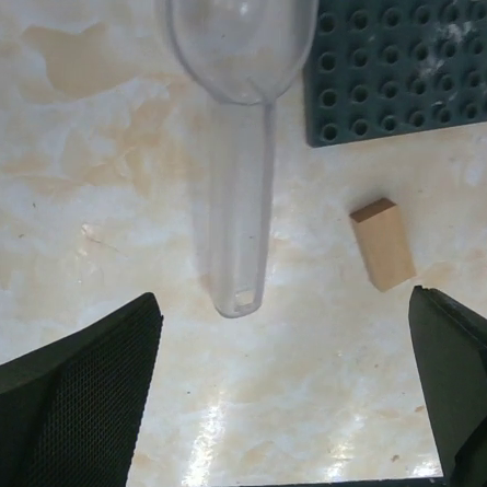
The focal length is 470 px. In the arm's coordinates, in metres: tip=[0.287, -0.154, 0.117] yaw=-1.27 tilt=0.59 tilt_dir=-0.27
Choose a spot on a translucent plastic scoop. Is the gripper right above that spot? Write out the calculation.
Translucent plastic scoop: pixel (239, 19)
Where the gripper would land: (221, 206)
Gap right in the picture ≈ 0.011 m
Gap up in the picture ≈ 0.087 m
Picture right, in the arm's axes = (cos(yaw), sin(yaw)) = (cos(-1.27), sin(-1.27)) = (0.296, -0.955)
Picture up, in the arm's axes = (-sin(yaw), cos(yaw)) = (0.955, 0.296)
Move = gap right × picture right + gap up × picture up = 0.011 × (0.296, -0.955) + 0.087 × (0.955, 0.296) = (0.086, 0.015) m
Target = tip + move = (0.287, -0.154) + (0.086, 0.015) = (0.373, -0.139) m
Distance to move = √(0.086² + 0.015²) = 0.087 m
Lined up (within 0.02 m)? 0.087 ≥ 0.02, so no
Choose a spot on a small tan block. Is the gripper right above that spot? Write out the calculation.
Small tan block: pixel (377, 224)
Where the gripper would land: (221, 206)
Gap right in the picture ≈ 0.083 m
Gap up in the picture ≈ -0.014 m
Picture right, in the arm's axes = (cos(yaw), sin(yaw)) = (cos(-1.27), sin(-1.27)) = (0.296, -0.955)
Picture up, in the arm's axes = (-sin(yaw), cos(yaw)) = (0.955, 0.296)
Move = gap right × picture right + gap up × picture up = 0.083 × (0.296, -0.955) + (-0.014) × (0.955, 0.296) = (0.011, -0.083) m
Target = tip + move = (0.287, -0.154) + (0.011, -0.083) = (0.298, -0.237) m
Distance to move = √(0.011² + (-0.083)²) = 0.084 m
Lined up (within 0.02 m)? 0.084 ≥ 0.02, so no
